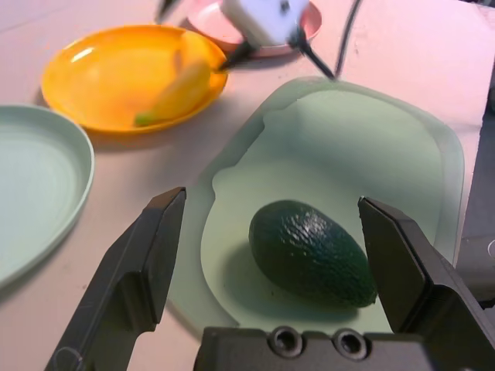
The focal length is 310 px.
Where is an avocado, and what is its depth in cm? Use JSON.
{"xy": [305, 253], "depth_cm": 18.1}
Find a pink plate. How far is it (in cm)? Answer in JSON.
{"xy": [206, 18], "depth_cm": 44.9}
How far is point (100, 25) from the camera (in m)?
0.426
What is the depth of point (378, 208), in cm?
10.9
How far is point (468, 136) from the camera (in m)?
0.324
